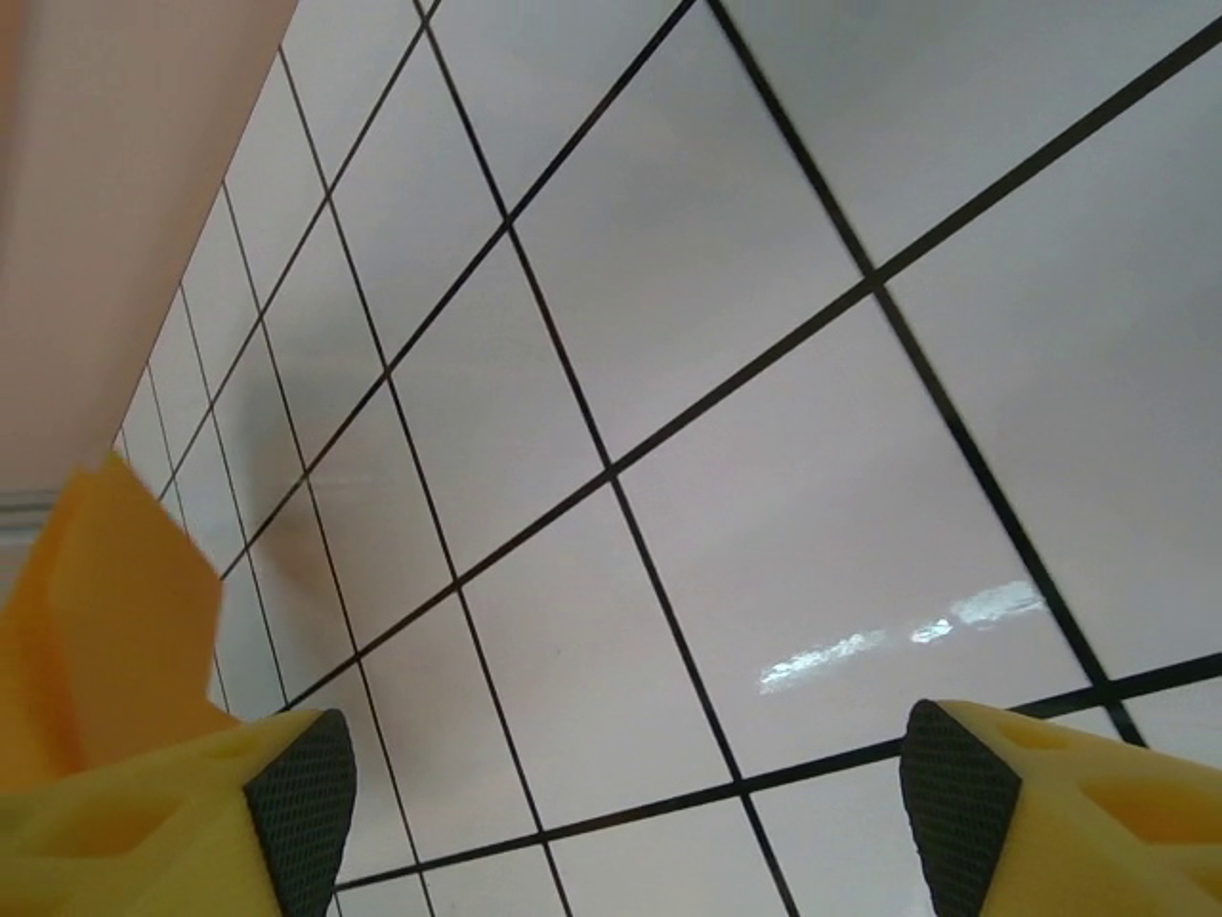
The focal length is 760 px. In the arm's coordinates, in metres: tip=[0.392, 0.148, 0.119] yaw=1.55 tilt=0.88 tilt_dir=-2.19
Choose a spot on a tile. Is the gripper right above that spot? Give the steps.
Tile: at (842, 572)
Going straight down, the gripper lands at: (960, 608)
Offset right in the picture: about -0.028 m
Offset up in the picture: about 0.005 m
Picture right, in the arm's axes = (cos(yaw), sin(yaw)) = (cos(1.55), sin(1.55)) = (0.021, 1.000)
Picture up, in the arm's axes = (-sin(yaw), cos(yaw)) = (-1.000, 0.021)
Move = offset right * picture right + offset up * picture up = -0.028 * (0.021, 1.000) + 0.005 * (-1.000, 0.021) = (-0.006, -0.028) m
Goal = tip + move = (0.392, 0.148) + (-0.006, -0.028) = (0.386, 0.120) m
Distance to move = sqrt((-0.006)^2 + (-0.028)^2) = 0.029 m
Lined up (within 0.02 m)? 0.029 >= 0.02, so no
